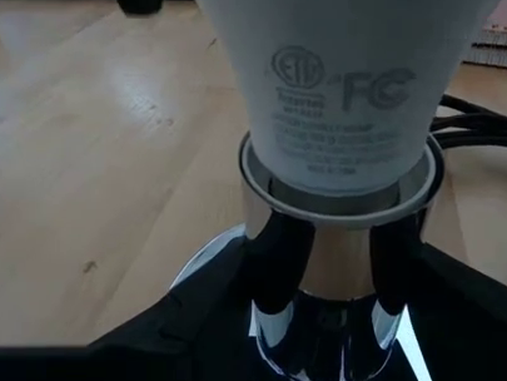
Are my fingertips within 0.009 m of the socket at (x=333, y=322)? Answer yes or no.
no
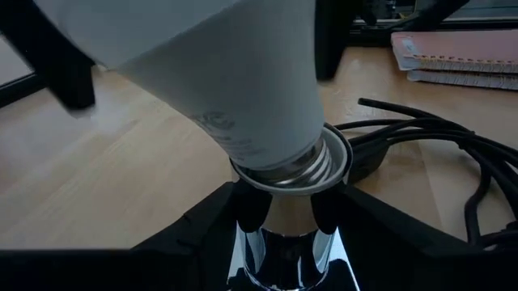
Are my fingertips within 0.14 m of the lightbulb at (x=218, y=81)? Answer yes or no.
yes
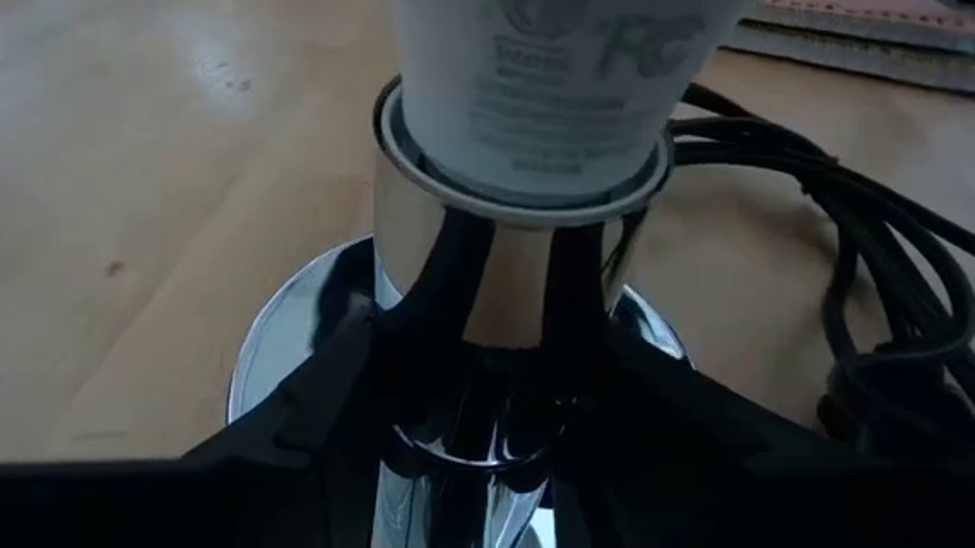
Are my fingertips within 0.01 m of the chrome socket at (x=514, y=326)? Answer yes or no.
no
